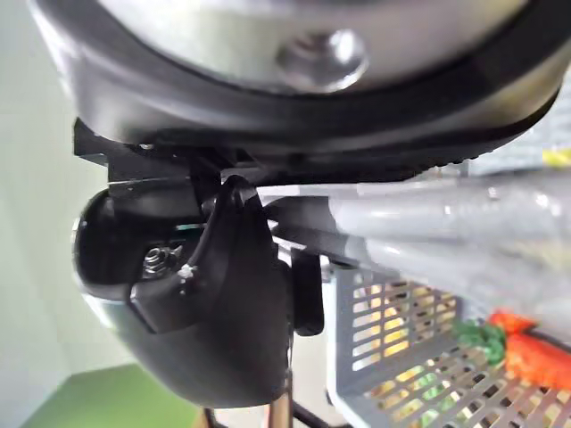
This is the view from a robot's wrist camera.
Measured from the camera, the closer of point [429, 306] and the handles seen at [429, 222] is the handles seen at [429, 222].
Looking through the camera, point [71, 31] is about 4.2 cm away.
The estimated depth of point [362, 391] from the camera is 28.0 cm.
